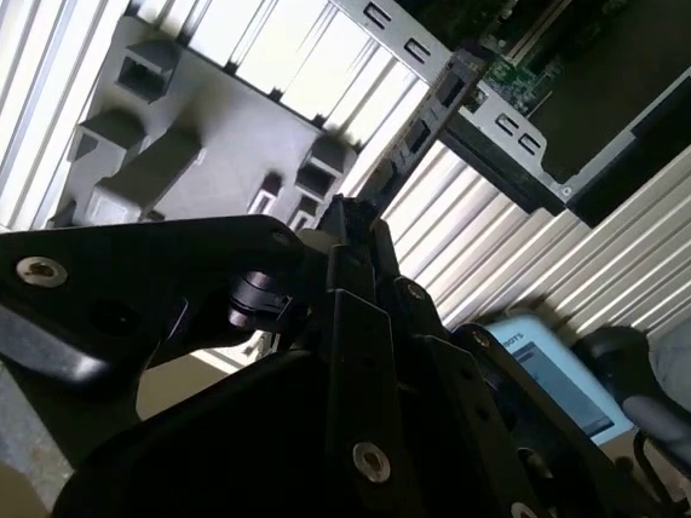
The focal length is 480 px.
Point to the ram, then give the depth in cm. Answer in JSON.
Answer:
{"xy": [422, 127], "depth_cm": 14.5}

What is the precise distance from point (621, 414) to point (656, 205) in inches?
8.87

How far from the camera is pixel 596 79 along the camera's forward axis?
0.978 feet

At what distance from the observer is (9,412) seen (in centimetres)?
6.7

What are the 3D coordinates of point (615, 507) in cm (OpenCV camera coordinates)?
(4.5, 4.1, 8.0)

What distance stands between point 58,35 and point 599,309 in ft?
1.763

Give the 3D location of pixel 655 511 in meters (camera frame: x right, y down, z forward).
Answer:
(0.054, 0.044, 0.084)

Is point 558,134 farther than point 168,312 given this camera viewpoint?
Yes

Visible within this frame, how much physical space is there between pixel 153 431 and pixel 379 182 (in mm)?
112

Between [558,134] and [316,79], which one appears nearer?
[558,134]

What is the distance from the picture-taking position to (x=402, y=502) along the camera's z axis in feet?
0.202

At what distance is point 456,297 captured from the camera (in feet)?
1.553

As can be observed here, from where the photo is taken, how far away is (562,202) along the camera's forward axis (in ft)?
0.815

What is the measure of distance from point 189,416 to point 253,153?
35.1cm

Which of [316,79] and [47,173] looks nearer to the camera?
[316,79]

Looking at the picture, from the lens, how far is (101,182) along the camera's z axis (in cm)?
26.9

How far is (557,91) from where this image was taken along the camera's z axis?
0.342 m

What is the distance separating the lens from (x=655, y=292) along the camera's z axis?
471mm
